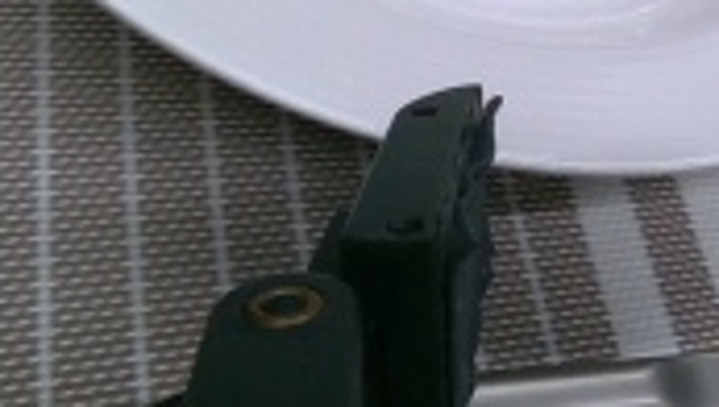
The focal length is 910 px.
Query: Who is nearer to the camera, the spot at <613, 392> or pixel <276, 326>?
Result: Pixel <276, 326>
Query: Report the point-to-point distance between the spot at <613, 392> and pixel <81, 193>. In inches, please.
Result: About 3.6 inches
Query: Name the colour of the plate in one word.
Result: white
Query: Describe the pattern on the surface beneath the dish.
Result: woven texture with pale stripes
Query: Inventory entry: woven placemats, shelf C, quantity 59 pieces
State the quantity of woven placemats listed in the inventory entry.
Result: 59 pieces
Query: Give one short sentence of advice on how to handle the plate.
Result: Grip it gently by the rim and keep it level.
